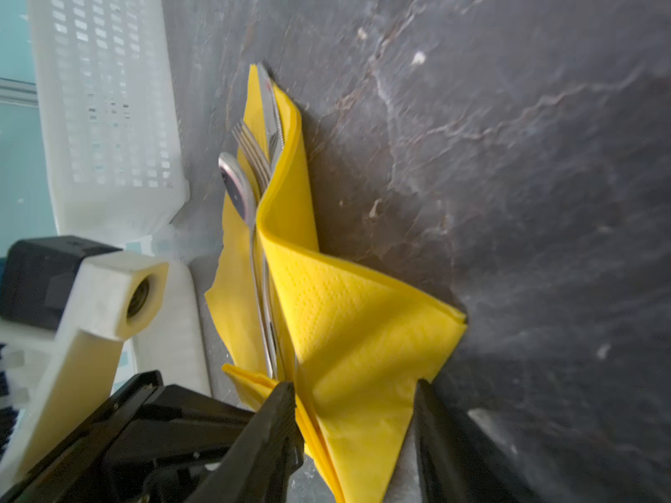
Should the gripper head left in the camera's view if it wants to get sideways closer to the knife at (270, 108)? Yes
To centre the spoon at (232, 183) in a zoomed-in view, which direction should the image itself be dragged, right or left? Right
